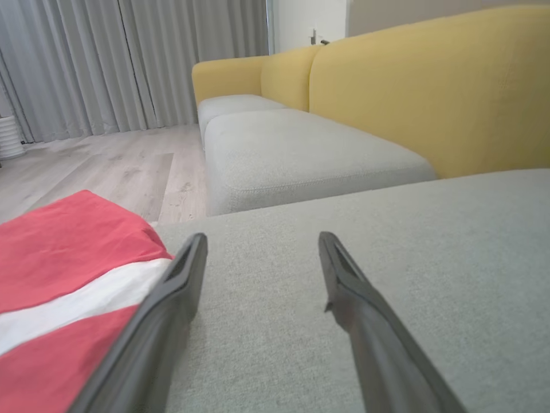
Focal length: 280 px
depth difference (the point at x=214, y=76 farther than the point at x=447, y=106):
1.94 m.
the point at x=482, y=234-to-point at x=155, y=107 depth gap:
2.93 m.
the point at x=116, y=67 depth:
3.00 m.
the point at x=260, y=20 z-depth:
3.21 m.
